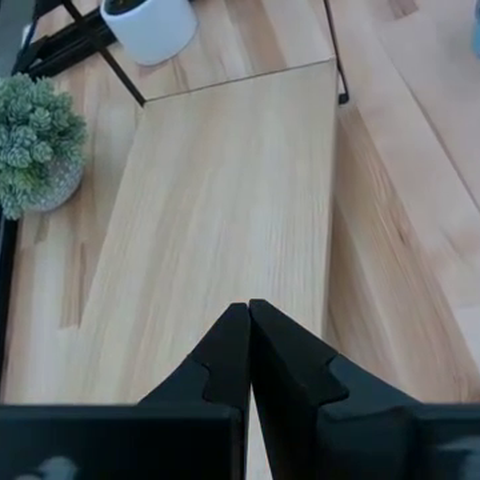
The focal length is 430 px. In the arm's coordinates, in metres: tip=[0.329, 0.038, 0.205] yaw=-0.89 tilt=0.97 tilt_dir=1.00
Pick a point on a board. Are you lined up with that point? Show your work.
Board: at (228, 200)
Spot straight below the gripper: (363, 433)
Offset right in the image ≈ -0.065 m
Offset up in the image ≈ 0.169 m
Image right, in the arm's axes = (cos(yaw), sin(yaw)) = (cos(-0.89), sin(-0.89)) = (0.629, -0.777)
Image up, in the arm's axes = (-sin(yaw), cos(yaw)) = (0.777, 0.629)
Move = offset right × image right + offset up × image up = -0.065 × (0.629, -0.777) + 0.169 × (0.777, 0.629) = (0.090, 0.157) m
Goal = tip + move = (0.329, 0.038) + (0.090, 0.157) = (0.419, 0.195) m
Length of the move = √(0.090² + 0.157²) = 0.181 m
Lined up (within 0.02 m)? 0.181 ≥ 0.02, so no
